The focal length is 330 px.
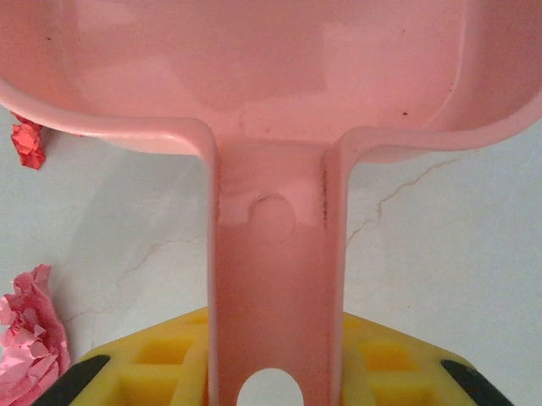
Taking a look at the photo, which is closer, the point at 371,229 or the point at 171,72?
the point at 171,72

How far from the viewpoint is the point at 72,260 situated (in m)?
0.193

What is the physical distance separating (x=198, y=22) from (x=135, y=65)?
23 millimetres

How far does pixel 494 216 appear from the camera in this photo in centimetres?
21.0

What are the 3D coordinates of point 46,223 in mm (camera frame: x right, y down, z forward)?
(-134, 12, 197)

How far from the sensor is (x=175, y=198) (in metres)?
0.204

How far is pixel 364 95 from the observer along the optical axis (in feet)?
0.328

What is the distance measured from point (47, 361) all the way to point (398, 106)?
19.9 centimetres

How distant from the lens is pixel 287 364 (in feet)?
0.212

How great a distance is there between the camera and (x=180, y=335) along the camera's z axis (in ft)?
0.224

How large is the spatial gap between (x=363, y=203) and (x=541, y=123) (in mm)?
141

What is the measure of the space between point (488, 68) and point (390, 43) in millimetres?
28

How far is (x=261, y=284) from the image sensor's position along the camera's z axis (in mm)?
65

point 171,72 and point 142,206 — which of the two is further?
point 142,206

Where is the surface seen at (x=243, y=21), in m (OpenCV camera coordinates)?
(-0.008, -0.054, 0.098)

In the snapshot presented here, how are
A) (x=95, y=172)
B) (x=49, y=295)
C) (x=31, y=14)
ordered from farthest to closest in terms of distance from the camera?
(x=95, y=172) → (x=49, y=295) → (x=31, y=14)

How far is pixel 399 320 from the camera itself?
192 millimetres

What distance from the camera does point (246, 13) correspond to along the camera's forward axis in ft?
0.322

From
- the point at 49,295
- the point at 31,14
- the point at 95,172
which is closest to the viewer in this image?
the point at 31,14

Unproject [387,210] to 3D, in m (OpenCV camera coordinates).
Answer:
(0.074, 0.004, 0.208)

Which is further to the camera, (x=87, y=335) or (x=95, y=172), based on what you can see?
(x=95, y=172)

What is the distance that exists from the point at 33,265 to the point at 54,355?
54 mm

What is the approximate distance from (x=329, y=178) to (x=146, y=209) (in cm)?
16.4
